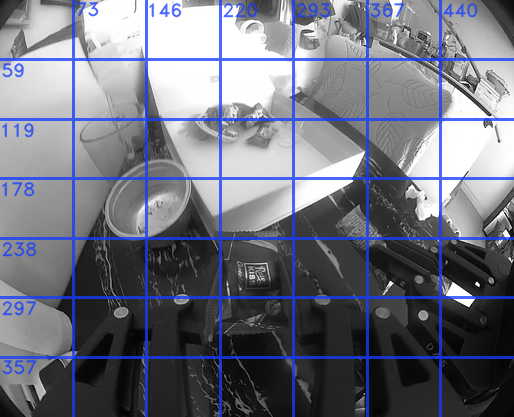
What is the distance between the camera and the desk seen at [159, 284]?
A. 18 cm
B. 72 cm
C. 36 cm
A.

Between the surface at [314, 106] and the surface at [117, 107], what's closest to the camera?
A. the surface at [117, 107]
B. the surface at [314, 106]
A.

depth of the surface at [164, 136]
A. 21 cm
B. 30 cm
B.

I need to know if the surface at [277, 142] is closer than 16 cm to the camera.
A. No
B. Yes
A.

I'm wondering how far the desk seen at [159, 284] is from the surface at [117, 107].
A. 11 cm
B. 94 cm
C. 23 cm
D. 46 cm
C.

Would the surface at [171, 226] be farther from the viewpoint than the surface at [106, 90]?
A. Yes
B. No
B.

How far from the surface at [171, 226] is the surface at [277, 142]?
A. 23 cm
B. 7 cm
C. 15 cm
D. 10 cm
A.

